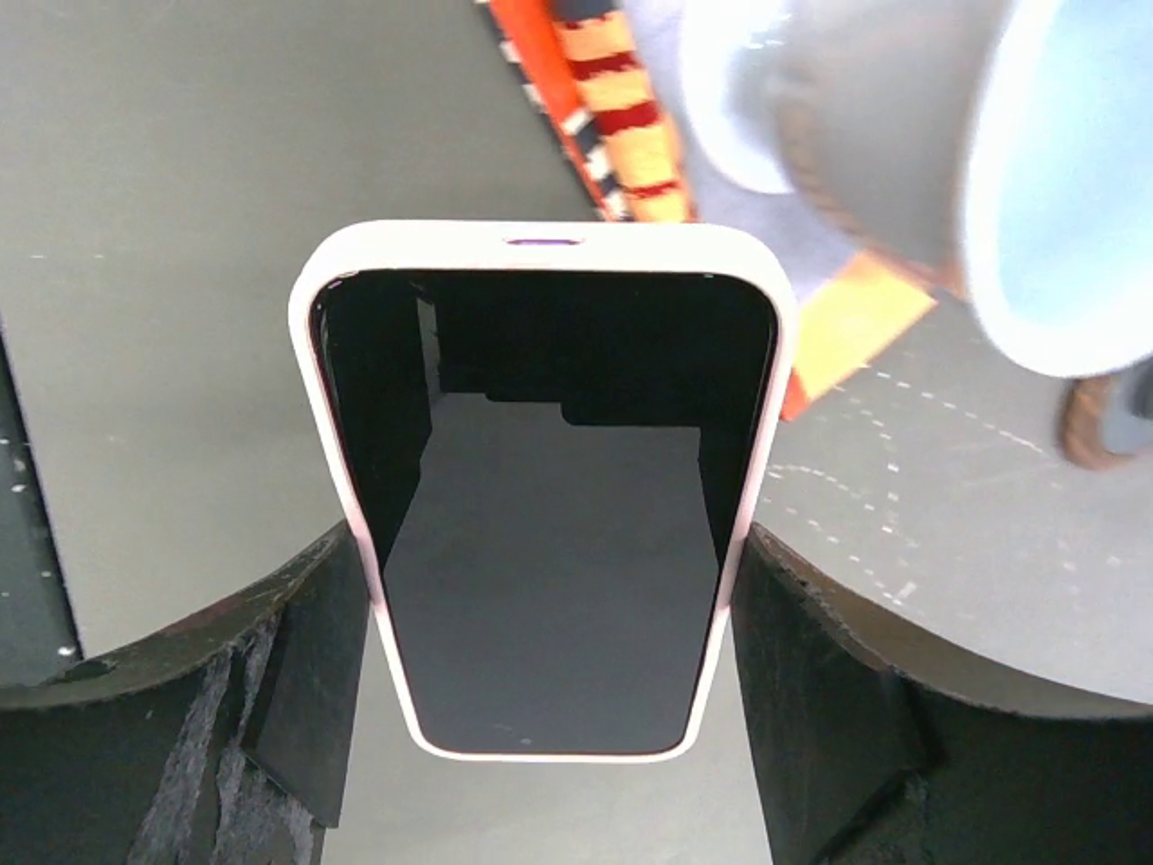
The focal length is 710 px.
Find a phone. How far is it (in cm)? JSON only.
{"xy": [546, 400], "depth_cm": 11.2}
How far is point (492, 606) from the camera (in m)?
0.147
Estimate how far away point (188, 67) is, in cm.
13.2
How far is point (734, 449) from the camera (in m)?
0.119
